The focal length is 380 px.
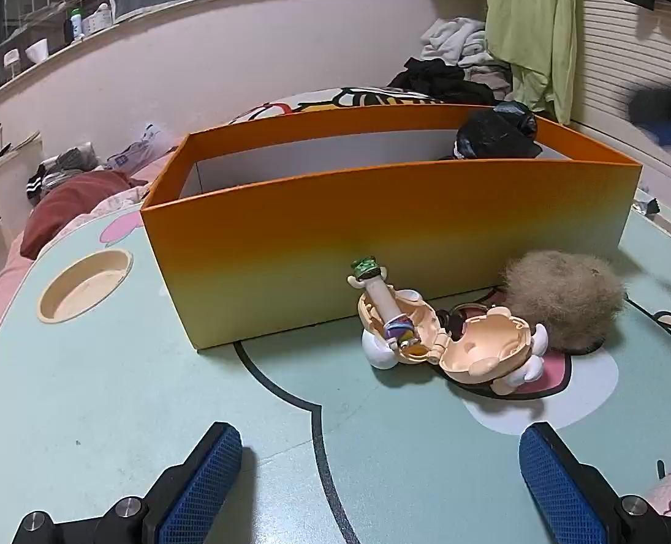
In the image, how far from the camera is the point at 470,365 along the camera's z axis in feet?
0.402

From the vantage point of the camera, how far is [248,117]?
390mm

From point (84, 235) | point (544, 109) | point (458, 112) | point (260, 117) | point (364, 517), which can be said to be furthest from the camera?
point (544, 109)

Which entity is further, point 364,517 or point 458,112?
point 458,112

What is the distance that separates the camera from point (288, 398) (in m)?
0.136

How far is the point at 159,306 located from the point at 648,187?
1.166m

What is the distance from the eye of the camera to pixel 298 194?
0.422 feet

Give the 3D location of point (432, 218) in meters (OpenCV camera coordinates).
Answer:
(0.038, -0.022, 0.146)

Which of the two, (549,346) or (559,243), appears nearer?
(549,346)

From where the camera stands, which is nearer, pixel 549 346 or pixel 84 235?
pixel 549 346

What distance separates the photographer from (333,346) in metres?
0.156

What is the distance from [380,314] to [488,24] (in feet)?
4.320

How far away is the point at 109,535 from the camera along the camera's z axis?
5.5 cm

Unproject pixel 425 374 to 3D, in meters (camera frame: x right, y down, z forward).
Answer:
(0.035, 0.040, 0.140)

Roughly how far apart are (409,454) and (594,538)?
6.9 centimetres

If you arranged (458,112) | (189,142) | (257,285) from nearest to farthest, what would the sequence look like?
1. (257,285)
2. (189,142)
3. (458,112)

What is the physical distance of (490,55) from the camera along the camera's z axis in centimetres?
109.4

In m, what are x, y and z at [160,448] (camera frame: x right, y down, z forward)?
(-0.067, 0.062, 0.119)

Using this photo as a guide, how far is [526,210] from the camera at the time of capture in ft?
0.503

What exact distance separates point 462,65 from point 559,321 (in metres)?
1.410

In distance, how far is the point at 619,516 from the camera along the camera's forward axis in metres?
0.050

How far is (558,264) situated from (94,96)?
5.162 feet

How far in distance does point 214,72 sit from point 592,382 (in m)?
1.459
